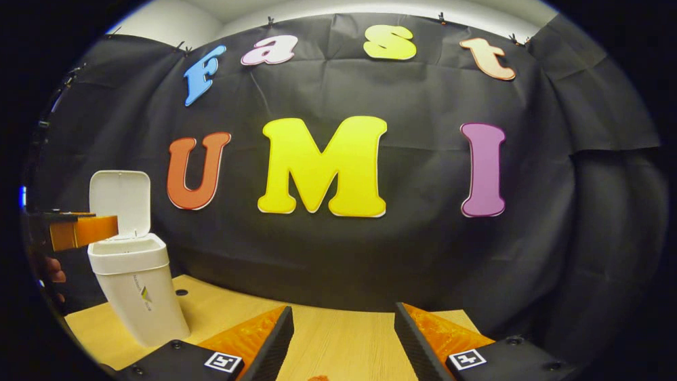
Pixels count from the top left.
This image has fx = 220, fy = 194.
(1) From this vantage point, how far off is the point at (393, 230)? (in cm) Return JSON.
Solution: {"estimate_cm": 53.2}
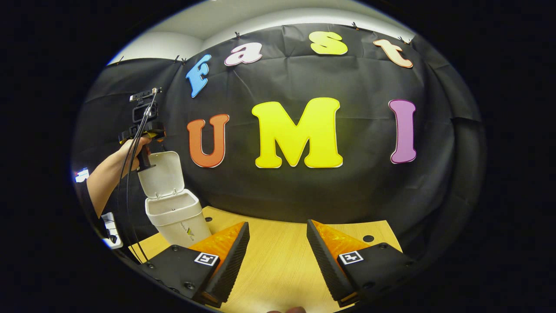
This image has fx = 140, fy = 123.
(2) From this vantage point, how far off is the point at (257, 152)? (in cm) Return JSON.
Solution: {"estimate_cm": 58.5}
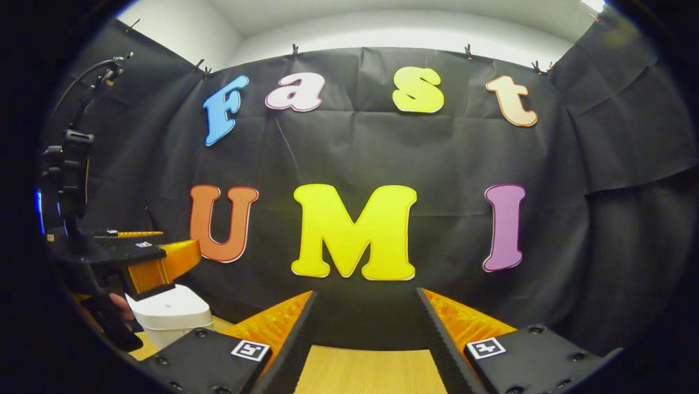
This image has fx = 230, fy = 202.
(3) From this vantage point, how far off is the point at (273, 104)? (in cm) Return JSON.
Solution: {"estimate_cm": 75.6}
